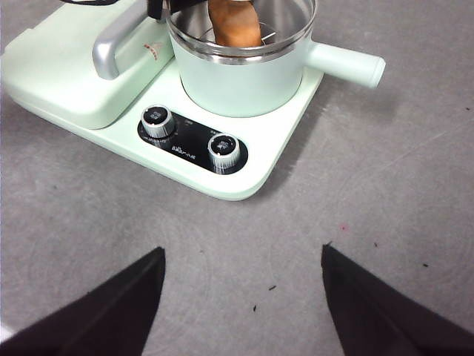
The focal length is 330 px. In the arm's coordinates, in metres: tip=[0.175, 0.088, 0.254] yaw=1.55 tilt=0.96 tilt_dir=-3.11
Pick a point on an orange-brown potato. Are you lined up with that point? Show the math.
Orange-brown potato: at (233, 24)
Where the gripper would land if it went straight down: (259, 346)
Error right in the picture ≈ -0.017 m
Error up in the picture ≈ 0.278 m
Picture right, in the arm's axes = (cos(yaw), sin(yaw)) = (cos(1.55), sin(1.55)) = (0.021, 1.000)
Picture up, in the arm's axes = (-sin(yaw), cos(yaw)) = (-1.000, 0.021)
Move = error right × picture right + error up × picture up = -0.017 × (0.021, 1.000) + 0.278 × (-1.000, 0.021) = (-0.278, -0.011) m
New position = tip + move = (0.175, 0.088) + (-0.278, -0.011) = (-0.103, 0.077) m
Length of the move = √((-0.278)² + (-0.011)²) = 0.278 m
Lined up (within 0.02 m)? 0.278 ≥ 0.02, so no
